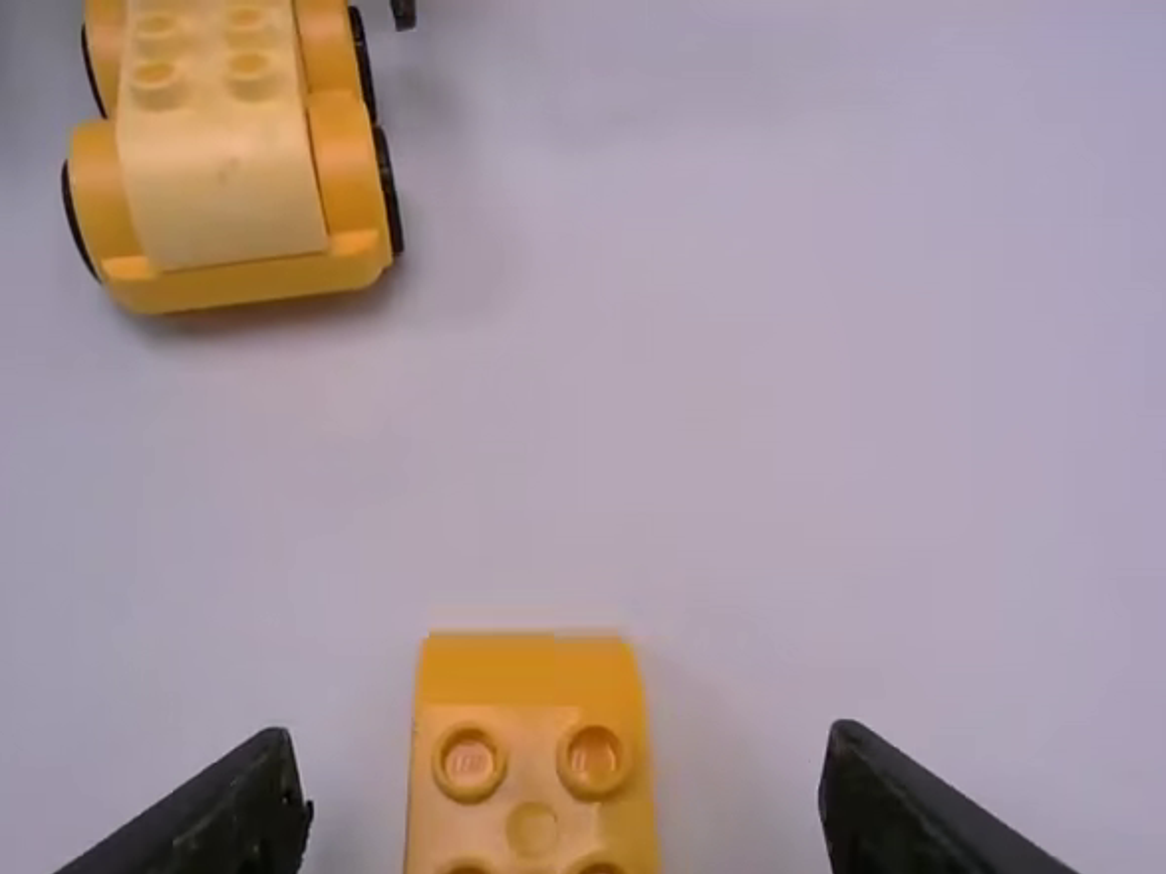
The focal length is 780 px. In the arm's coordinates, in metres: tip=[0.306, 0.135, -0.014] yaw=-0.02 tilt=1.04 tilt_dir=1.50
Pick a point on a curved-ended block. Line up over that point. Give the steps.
Curved-ended block: pixel (531, 797)
Spot straight below the gripper: (560, 776)
Error right in the image ≈ -0.003 m
Error up in the image ≈ -0.002 m
Image right, in the arm's axes = (cos(yaw), sin(yaw)) = (cos(-0.02), sin(-0.02)) = (1.000, -0.020)
Image up, in the arm's axes = (-sin(yaw), cos(yaw)) = (0.020, 1.000)
Move = error right · image right + error up · image up = -0.003 · (1.000, -0.020) + (-0.002) · (0.020, 1.000) = (-0.003, -0.002) m
New position = tip + move = (0.306, 0.135) + (-0.003, -0.002) = (0.303, 0.133) m
Distance to move = √((-0.003)² + (-0.002)²) = 0.004 m
Lined up to begin with (within 0.02 m)? 0.004 < 0.02, so yes
